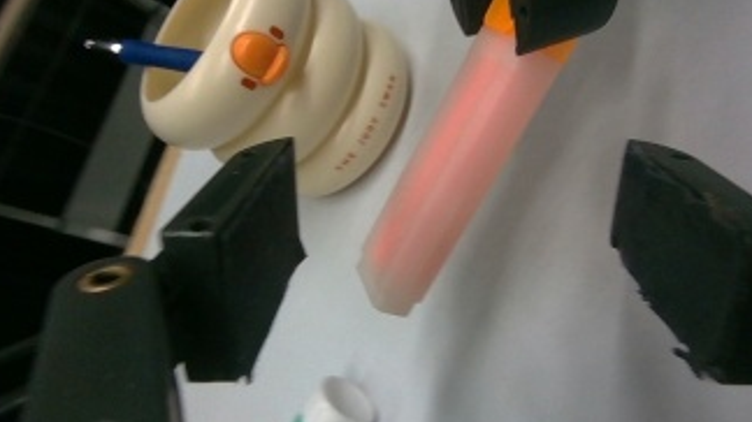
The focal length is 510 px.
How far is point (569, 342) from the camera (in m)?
0.161
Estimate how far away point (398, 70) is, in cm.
24.8
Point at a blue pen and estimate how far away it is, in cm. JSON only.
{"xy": [135, 52], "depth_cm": 23.4}
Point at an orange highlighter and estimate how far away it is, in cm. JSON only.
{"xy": [502, 84], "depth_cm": 12.4}
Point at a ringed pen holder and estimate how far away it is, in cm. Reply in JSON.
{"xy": [295, 75], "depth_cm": 21.1}
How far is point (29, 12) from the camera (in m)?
1.120
